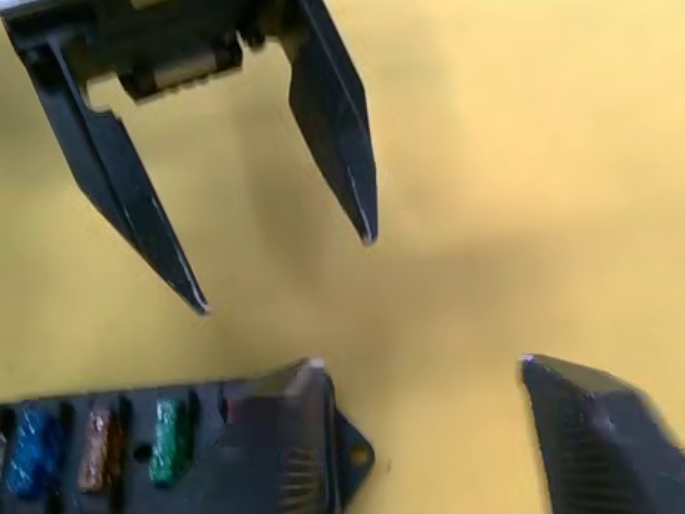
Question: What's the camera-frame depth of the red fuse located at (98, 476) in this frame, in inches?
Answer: 5.6 inches.

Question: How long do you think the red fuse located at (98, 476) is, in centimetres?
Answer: Somewhere around 2.2 centimetres.

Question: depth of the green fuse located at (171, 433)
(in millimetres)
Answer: About 149 millimetres from the camera.

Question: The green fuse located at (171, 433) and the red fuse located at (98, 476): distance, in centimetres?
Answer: About 2.0 centimetres.

